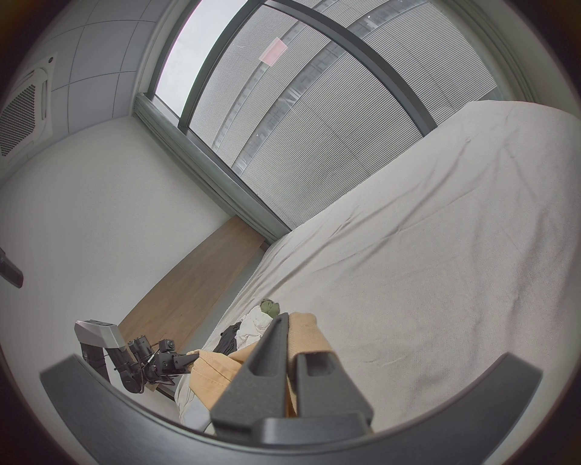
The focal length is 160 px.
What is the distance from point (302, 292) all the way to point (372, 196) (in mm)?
518

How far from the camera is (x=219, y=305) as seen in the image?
3.345ft

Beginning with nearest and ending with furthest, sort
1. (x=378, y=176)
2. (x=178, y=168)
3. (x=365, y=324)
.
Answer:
(x=365, y=324) → (x=378, y=176) → (x=178, y=168)

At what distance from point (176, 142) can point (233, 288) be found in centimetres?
147.0

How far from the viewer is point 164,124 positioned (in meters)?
1.105

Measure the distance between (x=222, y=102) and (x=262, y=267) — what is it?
1.481 m

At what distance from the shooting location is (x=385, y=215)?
472mm

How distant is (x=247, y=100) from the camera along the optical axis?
1.025 metres

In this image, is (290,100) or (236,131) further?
(236,131)

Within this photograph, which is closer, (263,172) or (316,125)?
(316,125)

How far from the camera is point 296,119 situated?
1013 mm

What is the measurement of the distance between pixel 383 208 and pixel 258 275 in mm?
882

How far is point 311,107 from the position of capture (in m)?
0.934

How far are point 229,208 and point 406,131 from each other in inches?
63.49

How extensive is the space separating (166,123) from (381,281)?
203.9cm

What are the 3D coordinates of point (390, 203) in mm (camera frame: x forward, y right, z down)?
(495, 359, -105)

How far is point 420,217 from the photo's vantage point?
33.3 cm

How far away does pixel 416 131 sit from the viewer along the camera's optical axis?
0.769 meters

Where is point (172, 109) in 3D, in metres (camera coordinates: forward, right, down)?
(1.238, -1.362, -1.431)

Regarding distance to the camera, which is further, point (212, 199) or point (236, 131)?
point (212, 199)

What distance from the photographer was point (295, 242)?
1.045 m

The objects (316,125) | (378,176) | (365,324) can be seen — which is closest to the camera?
(365,324)

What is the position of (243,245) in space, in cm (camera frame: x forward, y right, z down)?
(138.3, -42.3, 11.0)
